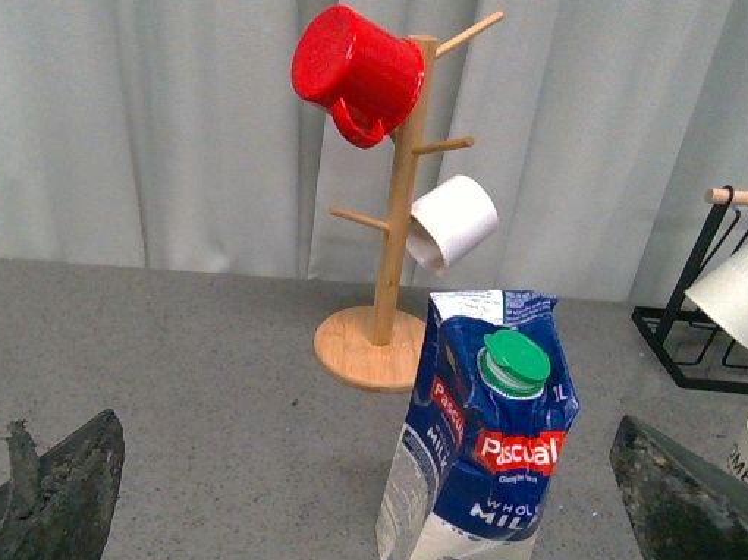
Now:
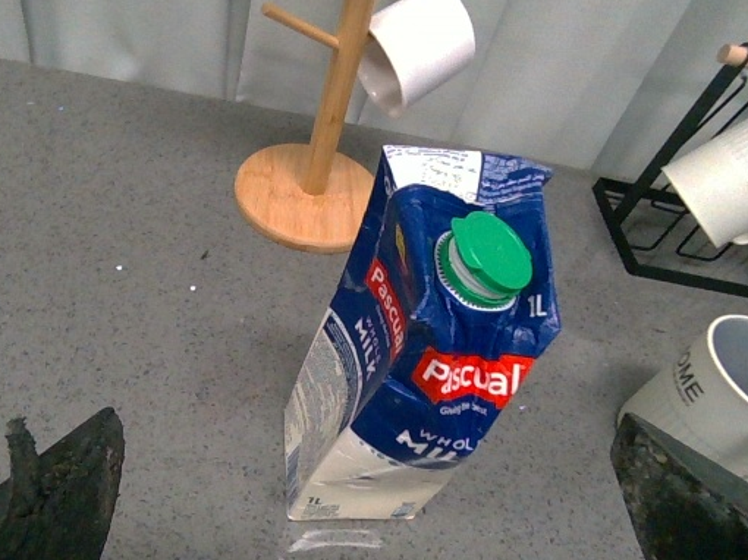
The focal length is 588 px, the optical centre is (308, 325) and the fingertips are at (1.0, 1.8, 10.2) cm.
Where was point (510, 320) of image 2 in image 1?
[542, 405]
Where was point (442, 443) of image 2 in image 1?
[506, 510]
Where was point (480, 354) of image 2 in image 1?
[524, 434]
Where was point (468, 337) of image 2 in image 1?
[511, 421]
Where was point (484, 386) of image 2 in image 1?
[532, 459]
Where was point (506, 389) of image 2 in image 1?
[548, 459]
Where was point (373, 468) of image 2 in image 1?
[456, 547]
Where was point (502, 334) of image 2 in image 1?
[537, 417]
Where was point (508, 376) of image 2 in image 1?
[547, 448]
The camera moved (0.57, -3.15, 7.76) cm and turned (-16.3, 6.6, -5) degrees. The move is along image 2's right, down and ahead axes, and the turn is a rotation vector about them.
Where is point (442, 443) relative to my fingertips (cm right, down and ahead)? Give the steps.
Match in image 1: (506, 510)
Lens distortion: small
With the camera's turn undone = (506, 510) rotated by (16.3, -6.6, 5) degrees = (417, 347)
Shift in y = 347 - 443 = -96 px
Pixels from centre = 347 - 325 = 22 px
Depth = (focal length * move down - pixels from centre * move ahead) / shift = (588 * (-3.15) - 22 * 7.76) / (-96) = (-1852.2 - 170.72) / (-96) = -2022.92 / (-96) = 21.1 cm
Right of the camera = (x - centre x) * depth / focal length = (442 - 308) * 21.1 / 588 = 4.8 cm
Down from the camera = (y - centre y) * depth / focal length = (443 - 325) * 21.1 / 588 = 4.2 cm
Offset = (right, down, depth) - fingertips = (4.8, 4.2, 21.1) - (1.0, 1.8, 10.2) = (3.8, 2.4, 10.9) cm
Is that point where the fingertips would close? no
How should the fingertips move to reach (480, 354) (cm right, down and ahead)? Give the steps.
Match in image 1: (524, 434)
Lens distortion: small
With the camera's turn undone = (524, 434) rotated by (16.3, -6.6, 5) degrees = (444, 279)
Shift in y = 279 - 354 = -75 px
Pixels from centre = 279 - 325 = -46 px
Depth = (focal length * move down - pixels from centre * move ahead) / shift = (588 * (-3.15) - (-46) * 7.76) / (-75) = (-1852.2 - (-356.96)) / (-75) = -1495.24 / (-75) = 19.9 cm
Right of the camera = (x - centre x) * depth / focal length = (480 - 308) * 19.9 / 588 = 5.8 cm
Down from the camera = (y - centre y) * depth / focal length = (354 - 325) * 19.9 / 588 = 1.0 cm
Offset = (right, down, depth) - fingertips = (5.8, 1.0, 19.9) - (1.0, 1.8, 10.2) = (4.8, -0.8, 9.7) cm
Is that point where the fingertips would close? no
